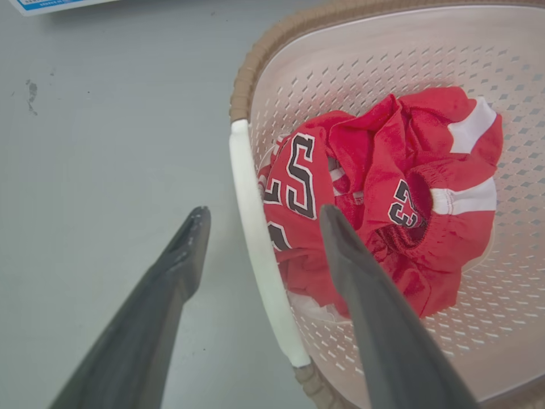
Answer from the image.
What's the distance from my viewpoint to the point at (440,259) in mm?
230
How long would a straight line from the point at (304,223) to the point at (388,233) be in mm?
71
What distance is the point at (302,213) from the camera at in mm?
237
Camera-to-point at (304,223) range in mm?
238
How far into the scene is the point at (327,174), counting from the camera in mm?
222
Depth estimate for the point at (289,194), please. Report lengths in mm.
234
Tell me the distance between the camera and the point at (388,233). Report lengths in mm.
235
